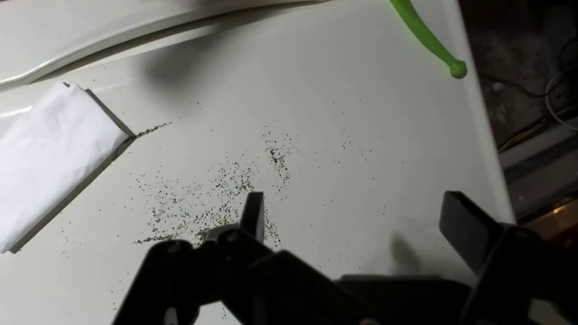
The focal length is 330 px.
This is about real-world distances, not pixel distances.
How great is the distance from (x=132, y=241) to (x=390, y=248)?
29.6 cm

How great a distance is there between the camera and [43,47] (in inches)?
13.62

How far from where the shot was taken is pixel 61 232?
0.344 meters

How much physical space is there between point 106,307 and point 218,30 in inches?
12.81

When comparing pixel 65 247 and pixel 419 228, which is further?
pixel 419 228

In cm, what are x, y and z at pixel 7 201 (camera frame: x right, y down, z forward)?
(-28.7, 3.7, 33.6)

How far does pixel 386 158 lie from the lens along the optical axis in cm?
39.9

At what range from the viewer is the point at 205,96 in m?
0.368

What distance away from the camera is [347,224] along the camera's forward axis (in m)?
0.393

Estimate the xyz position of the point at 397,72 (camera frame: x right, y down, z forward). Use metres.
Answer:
(0.129, -0.112, 0.401)

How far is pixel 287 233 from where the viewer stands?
0.382 meters

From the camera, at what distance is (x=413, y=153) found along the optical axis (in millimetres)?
405

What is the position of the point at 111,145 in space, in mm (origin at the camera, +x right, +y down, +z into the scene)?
(-191, -21, 353)

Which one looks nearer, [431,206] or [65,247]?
[65,247]

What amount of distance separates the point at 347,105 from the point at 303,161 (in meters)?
0.085

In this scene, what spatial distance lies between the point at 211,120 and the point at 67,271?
0.217 metres

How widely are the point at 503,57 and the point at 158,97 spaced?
1.579m

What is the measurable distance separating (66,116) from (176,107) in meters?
0.113

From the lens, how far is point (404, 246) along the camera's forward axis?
1.332 ft

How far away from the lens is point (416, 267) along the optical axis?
0.409 m
